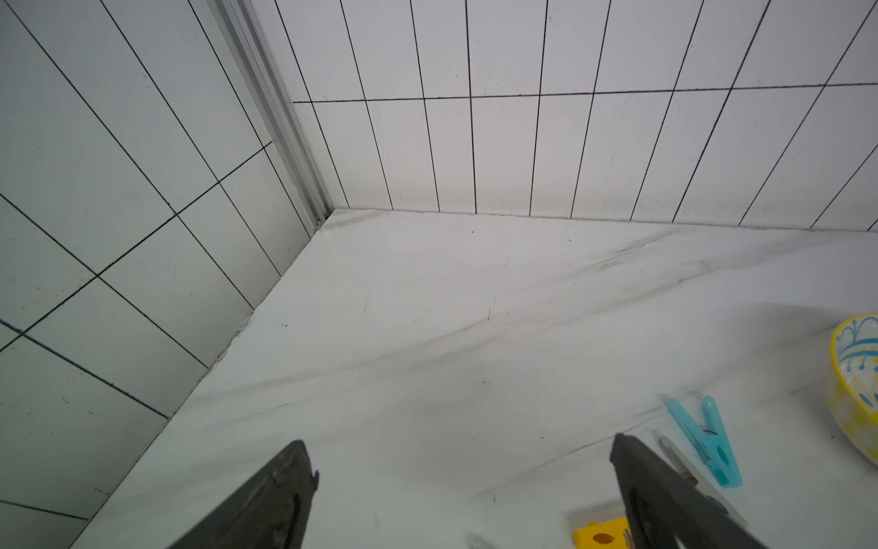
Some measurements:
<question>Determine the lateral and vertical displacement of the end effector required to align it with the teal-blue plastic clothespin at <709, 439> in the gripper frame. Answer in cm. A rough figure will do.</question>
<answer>Move 18 centimeters to the right and 10 centimeters down.</answer>
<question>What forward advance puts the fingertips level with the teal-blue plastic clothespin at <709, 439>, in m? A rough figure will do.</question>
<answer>0.08 meters or so.</answer>
